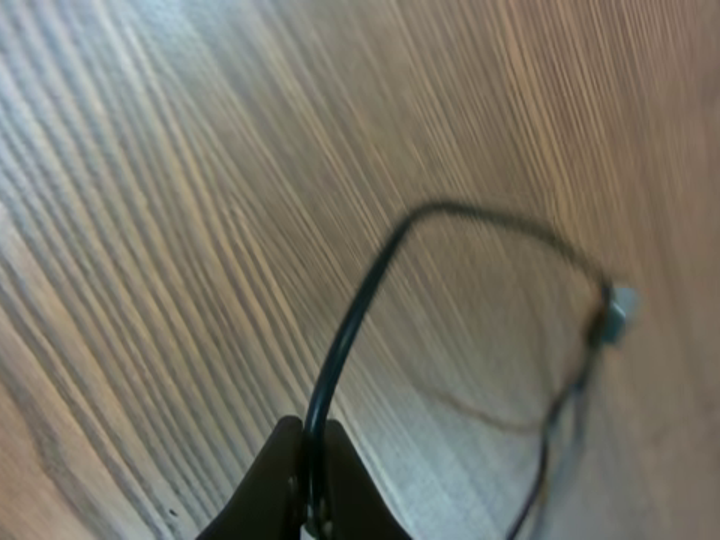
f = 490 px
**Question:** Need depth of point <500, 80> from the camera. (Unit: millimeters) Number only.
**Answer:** 205

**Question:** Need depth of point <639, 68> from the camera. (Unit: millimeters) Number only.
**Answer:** 222

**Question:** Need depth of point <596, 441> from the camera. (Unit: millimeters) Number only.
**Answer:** 269

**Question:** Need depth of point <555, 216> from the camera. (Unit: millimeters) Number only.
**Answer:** 228

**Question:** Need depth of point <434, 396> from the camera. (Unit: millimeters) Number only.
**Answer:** 233

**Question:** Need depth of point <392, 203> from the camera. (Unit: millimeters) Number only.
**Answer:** 204

